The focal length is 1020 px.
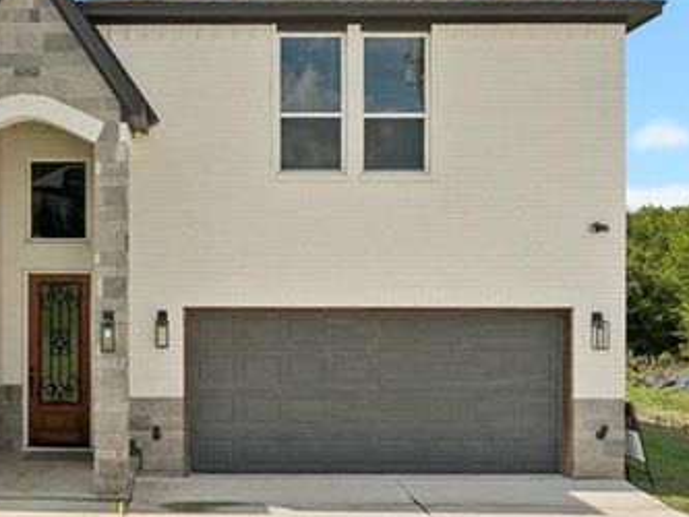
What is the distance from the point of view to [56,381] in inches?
548

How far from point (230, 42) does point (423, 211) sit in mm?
3286

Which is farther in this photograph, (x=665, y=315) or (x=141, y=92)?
(x=665, y=315)

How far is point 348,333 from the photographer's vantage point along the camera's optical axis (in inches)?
537

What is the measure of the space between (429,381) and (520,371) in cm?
118

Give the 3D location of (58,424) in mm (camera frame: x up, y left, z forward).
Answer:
(-2344, 4007, 13940)

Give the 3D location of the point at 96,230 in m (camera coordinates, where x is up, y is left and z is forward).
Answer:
(0.33, 2.79, 11.34)

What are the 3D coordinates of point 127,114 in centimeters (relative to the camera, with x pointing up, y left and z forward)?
(165, 247, 1154)

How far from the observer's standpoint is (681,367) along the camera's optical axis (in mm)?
33992

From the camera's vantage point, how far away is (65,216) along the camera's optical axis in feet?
45.7

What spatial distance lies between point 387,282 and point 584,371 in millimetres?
2760

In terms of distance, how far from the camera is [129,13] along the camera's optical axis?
12925 mm

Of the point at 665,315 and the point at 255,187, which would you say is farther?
the point at 665,315

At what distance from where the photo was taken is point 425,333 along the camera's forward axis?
13.8m

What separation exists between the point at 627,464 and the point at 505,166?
413 cm

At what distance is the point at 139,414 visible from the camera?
1284 cm

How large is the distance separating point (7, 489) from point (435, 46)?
777 cm

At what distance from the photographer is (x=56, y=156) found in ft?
45.4

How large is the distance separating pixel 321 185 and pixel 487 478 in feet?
14.2

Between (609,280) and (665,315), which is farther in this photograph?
(665,315)

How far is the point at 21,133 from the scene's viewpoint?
13570mm
